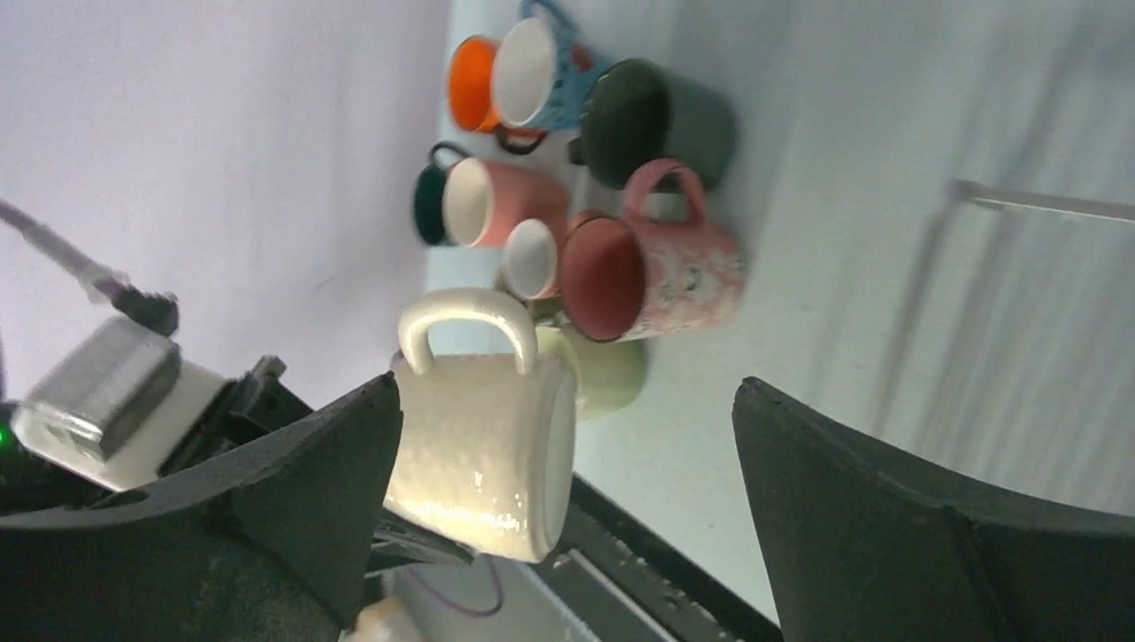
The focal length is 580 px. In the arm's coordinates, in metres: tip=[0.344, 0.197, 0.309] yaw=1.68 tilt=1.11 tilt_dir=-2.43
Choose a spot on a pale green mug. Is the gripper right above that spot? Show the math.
Pale green mug: at (608, 364)
Where the gripper would land: (933, 330)
Offset right in the image: about -0.226 m
Offset up in the image: about -0.040 m
Image right, in the arm's axes = (cos(yaw), sin(yaw)) = (cos(1.68), sin(1.68)) = (-0.109, 0.994)
Image up, in the arm's axes = (-sin(yaw), cos(yaw)) = (-0.994, -0.109)
Move = offset right * image right + offset up * image up = -0.226 * (-0.109, 0.994) + (-0.040) * (-0.994, -0.109) = (0.064, -0.220) m
Goal = tip + move = (0.344, 0.197) + (0.064, -0.220) = (0.408, -0.023) m
Distance to move = sqrt(0.064^2 + (-0.220)^2) = 0.229 m
Lined up (within 0.02 m)? 0.229 >= 0.02, so no
